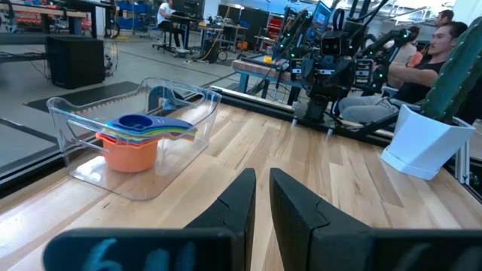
Is the orange cup @ (x=129, y=158) located on the left relative to the gripper in this image? (yes/no)
Yes
In gripper-forward terms, how far away is the orange cup @ (x=129, y=158) from the tips (inches)? Round it.
9 inches
